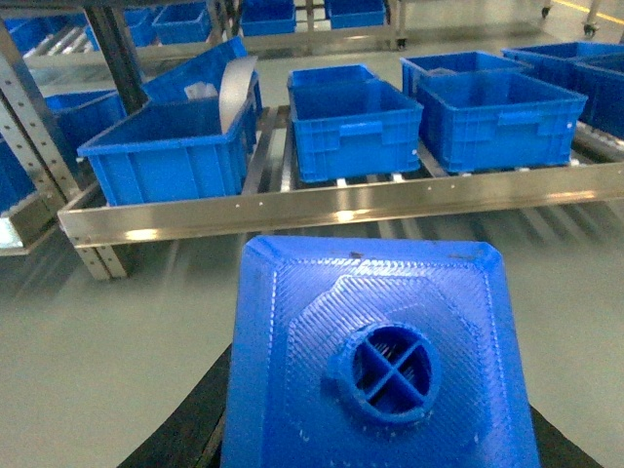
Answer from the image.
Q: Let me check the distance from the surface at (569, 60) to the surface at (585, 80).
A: About 9.9 cm.
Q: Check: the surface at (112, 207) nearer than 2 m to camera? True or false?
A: True
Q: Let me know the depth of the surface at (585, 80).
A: Depth: 123.4 cm.
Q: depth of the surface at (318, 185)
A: Somewhere near 108.1 cm.
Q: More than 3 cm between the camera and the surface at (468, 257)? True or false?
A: True
